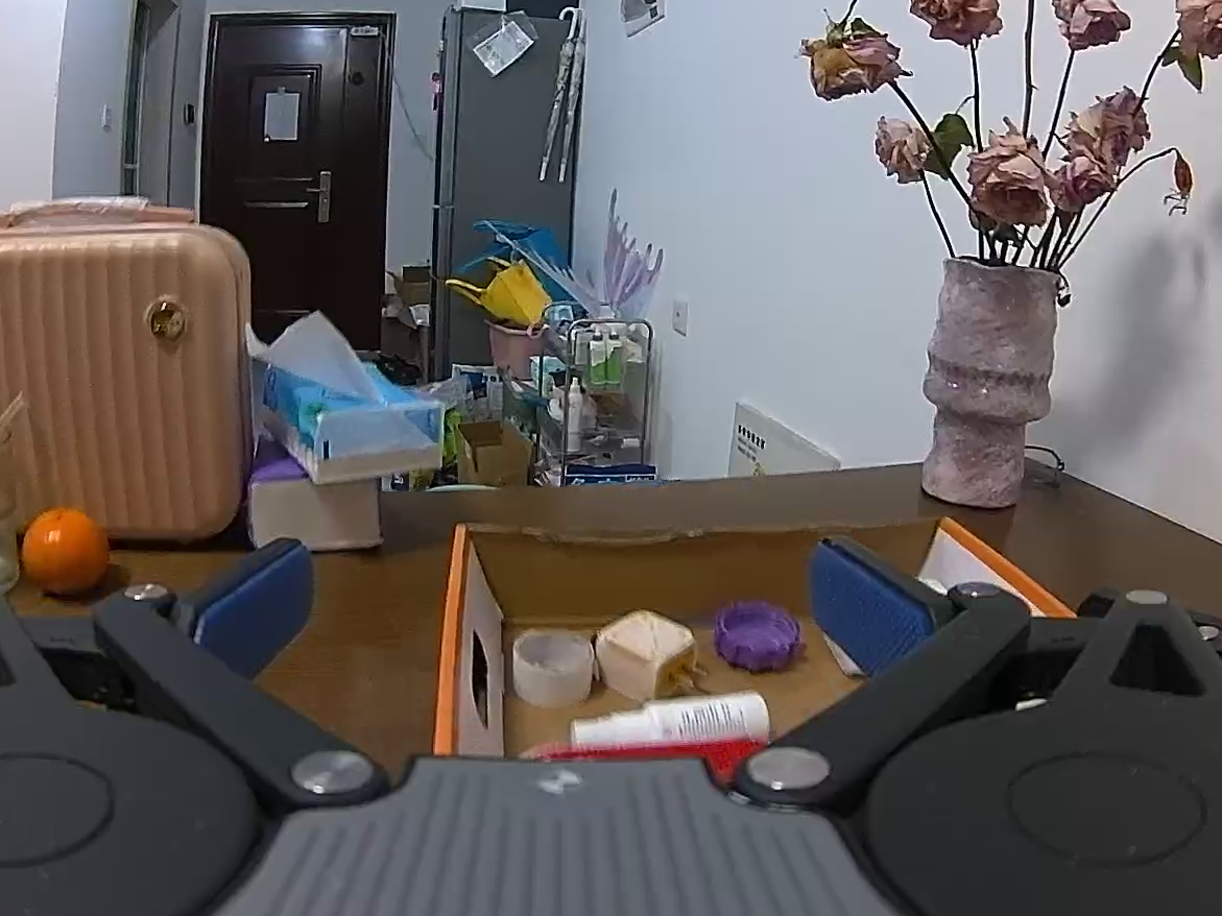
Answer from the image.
> To guide a person at the camera from the tape roll to the purple lid, do I say go right or left?
(A) left (B) right
(B) right
> Sweeping across the picture rightward, which of the purple lid or the tape roll gets touched first?
(A) the tape roll (B) the purple lid
(A) the tape roll
> The pink suitcase at (67, 387) lands on which side, right or left, if the image is flipped side-to-side?
(A) right (B) left
(A) right
